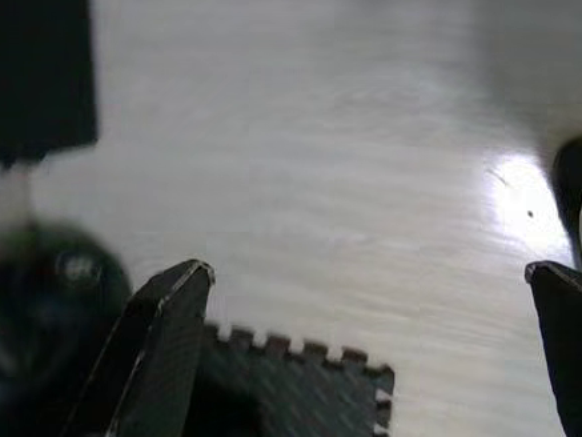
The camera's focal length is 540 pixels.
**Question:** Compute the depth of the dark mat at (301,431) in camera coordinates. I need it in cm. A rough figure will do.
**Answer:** 75 cm

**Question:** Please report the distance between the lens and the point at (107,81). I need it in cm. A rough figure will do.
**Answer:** 72 cm

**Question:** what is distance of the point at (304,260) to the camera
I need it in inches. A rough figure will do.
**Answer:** 26 in

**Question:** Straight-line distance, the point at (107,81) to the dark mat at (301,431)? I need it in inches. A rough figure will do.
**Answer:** 21 in

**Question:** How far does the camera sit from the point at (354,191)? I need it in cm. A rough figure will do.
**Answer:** 62 cm

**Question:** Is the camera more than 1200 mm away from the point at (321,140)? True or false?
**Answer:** false

